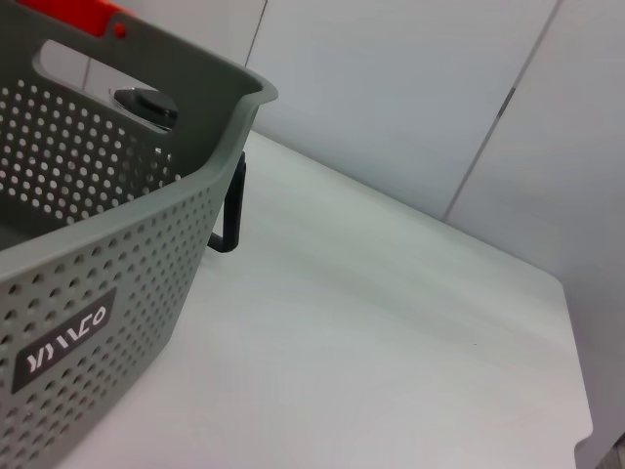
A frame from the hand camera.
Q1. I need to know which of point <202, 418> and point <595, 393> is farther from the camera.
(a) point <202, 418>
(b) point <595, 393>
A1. b

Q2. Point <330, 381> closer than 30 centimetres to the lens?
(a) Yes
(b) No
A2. b

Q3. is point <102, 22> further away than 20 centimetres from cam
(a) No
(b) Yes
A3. b

